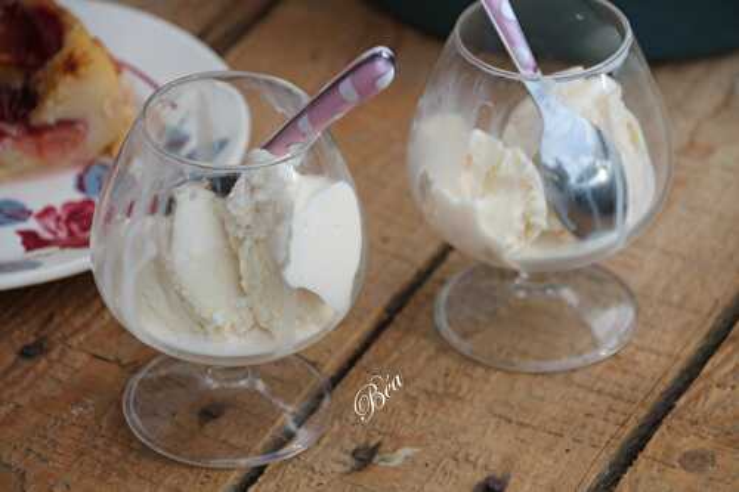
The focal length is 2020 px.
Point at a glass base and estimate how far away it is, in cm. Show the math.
Position in the image: (226, 411)
Endpoints: (123, 410), (328, 412)
Size in the image = √((328 − 123)² + (412 − 410)²) = 205 px
Actual size ≈ 6.7 cm
Distance from the camera = focal length × actual size ÷ size in the image = 2020 × 6.7 ÷ 205 = 66.0 cm
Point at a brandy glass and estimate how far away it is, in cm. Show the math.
Position in the image: (228, 268)
Endpoints: (222, 73), (231, 466)
Size in the image = √((231 − 222)² + (466 − 73)²) = 393 px
Actual size ≈ 12.1 cm
Distance from the camera = focal length × actual size ÷ size in the image = 2020 × 12.1 ÷ 393 = 62.2 cm
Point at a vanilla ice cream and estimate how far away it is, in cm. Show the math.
Position in the image: (241, 266)
Endpoints: (117, 296), (359, 234)
Size in the image = √((359 − 117)² + (296 − 234)²) = 250 px
Actual size ≈ 7.6 cm
Distance from the camera = focal length × actual size ÷ size in the image = 2020 × 7.6 ÷ 250 = 61.4 cm
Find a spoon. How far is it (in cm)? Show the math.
Position in the image: (327, 107)
Endpoints: (216, 192), (393, 55)
Size in the image = √((393 − 216)² + (192 − 55)²) = 224 px
Actual size ≈ 6.6 cm
Distance from the camera = focal length × actual size ÷ size in the image = 2020 × 6.6 ÷ 224 = 59.5 cm
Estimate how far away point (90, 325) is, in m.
0.69
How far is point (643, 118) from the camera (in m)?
0.67
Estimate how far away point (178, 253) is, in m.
0.61
